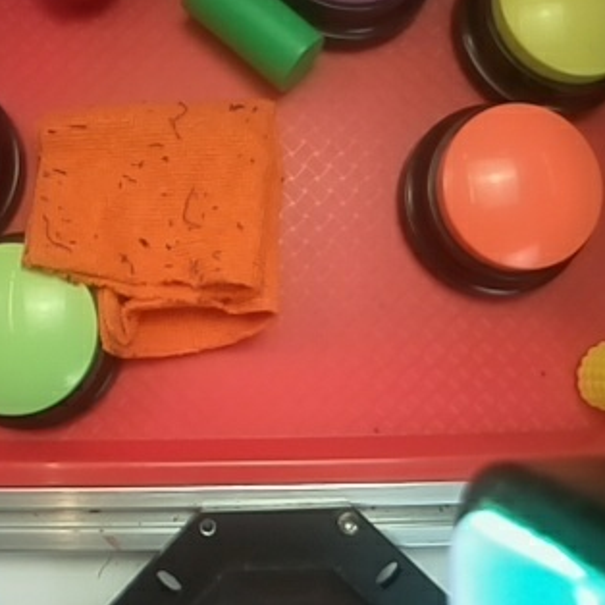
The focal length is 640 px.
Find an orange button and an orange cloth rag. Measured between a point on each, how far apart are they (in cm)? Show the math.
Orange button: at (517, 185), depth ≈ 26.2 cm
Orange cloth rag: at (160, 222), depth ≈ 27.2 cm
Gap in the image plane ≈ 15.0 cm
Depth gap = 27.2 − 26.2 = 1.0 cm
Straight-line distance = √(gap in the image plane² + depth gap²) = √(15.0² + 1.0²) = 15.0 cm
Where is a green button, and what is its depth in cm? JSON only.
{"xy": [14, 330], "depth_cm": 25.3}
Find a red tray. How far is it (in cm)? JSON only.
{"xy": [407, 388], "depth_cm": 29.1}
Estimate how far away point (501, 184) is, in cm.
26.2
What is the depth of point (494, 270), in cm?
27.0
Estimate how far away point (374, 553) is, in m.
0.26
